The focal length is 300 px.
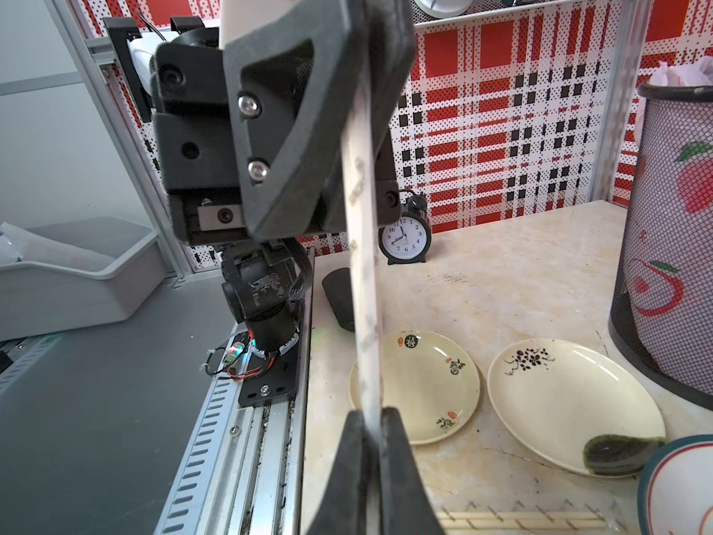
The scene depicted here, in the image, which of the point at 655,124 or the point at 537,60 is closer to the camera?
the point at 655,124

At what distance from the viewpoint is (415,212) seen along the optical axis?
570mm

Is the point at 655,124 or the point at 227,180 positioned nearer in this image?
the point at 227,180

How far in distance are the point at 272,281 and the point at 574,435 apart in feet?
1.15

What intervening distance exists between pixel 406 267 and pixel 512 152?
1.238 ft

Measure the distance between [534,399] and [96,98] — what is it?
0.80 meters

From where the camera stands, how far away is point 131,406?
41.0 cm

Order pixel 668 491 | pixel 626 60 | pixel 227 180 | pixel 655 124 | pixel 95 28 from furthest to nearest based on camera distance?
pixel 626 60, pixel 95 28, pixel 655 124, pixel 668 491, pixel 227 180

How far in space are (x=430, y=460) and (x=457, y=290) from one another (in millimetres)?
280

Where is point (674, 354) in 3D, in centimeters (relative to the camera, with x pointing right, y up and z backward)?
(32.4, -8.3, -29.3)

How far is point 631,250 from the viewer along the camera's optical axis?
0.32 m

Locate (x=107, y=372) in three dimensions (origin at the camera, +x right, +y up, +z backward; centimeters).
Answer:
(-37.2, -14.7, -47.4)

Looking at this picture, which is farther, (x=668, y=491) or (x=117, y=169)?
(x=117, y=169)

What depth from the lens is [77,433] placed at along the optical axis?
0.39 meters

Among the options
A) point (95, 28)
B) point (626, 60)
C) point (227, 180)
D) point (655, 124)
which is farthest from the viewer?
point (626, 60)

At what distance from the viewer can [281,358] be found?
1.390 ft

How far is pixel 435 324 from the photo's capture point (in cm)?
45.0

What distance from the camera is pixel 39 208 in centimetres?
66.1

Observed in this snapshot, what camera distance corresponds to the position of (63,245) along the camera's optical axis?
1.827 feet

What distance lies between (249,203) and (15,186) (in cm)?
85.2

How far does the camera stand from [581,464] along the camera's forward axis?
0.26 metres

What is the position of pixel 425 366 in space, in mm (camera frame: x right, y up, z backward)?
(90, -117, -382)

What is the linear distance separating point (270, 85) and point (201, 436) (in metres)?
0.38
